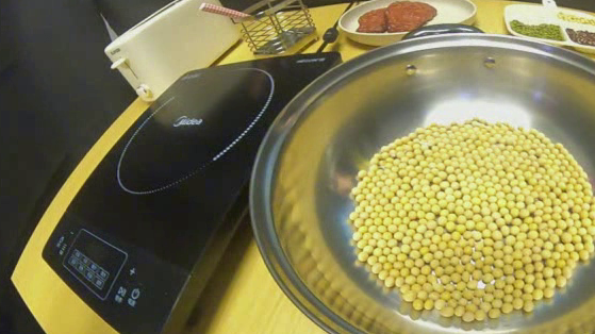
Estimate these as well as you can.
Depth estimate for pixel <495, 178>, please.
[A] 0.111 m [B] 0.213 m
[B]
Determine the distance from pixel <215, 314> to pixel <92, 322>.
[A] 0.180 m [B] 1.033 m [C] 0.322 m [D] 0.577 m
[A]
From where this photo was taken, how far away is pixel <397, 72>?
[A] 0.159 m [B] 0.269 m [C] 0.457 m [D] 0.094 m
[B]
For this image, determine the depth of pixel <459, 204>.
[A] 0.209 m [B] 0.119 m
[A]
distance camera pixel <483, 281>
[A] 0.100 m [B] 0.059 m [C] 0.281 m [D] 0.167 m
[D]
